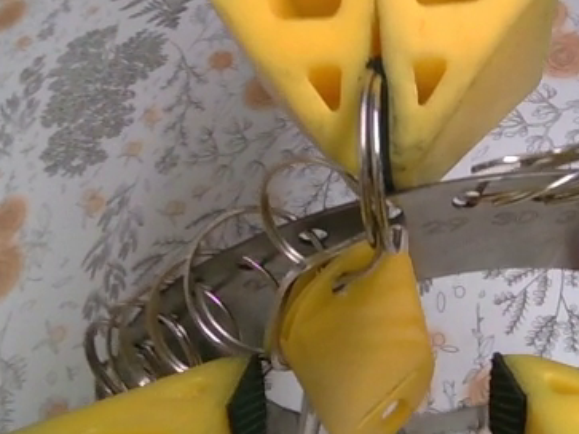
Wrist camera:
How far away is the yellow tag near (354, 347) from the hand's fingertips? Approx. 0.8 cm
